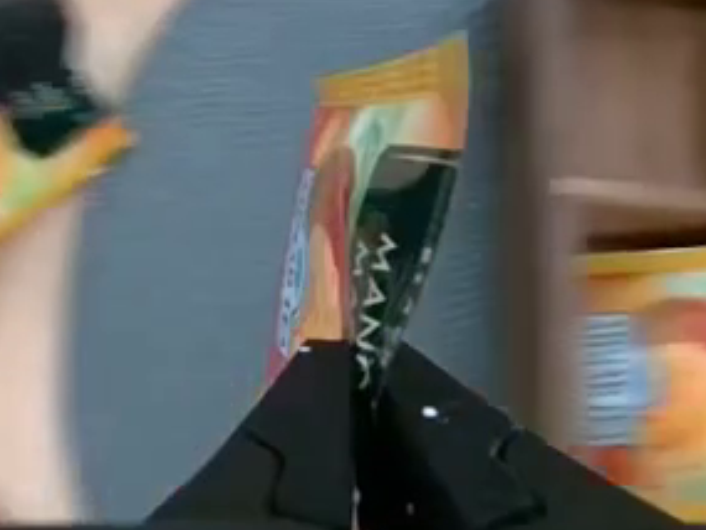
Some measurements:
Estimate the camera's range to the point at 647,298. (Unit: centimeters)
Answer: Approximately 20.4 cm.
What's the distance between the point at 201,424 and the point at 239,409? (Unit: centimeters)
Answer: Approximately 1.1 cm.
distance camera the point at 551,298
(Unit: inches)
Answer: Approximately 7.6 in.
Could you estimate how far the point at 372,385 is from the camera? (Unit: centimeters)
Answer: Approximately 9.1 cm.
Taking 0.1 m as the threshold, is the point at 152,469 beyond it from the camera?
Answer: Yes.
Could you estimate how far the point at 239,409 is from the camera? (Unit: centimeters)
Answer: Approximately 21.7 cm.
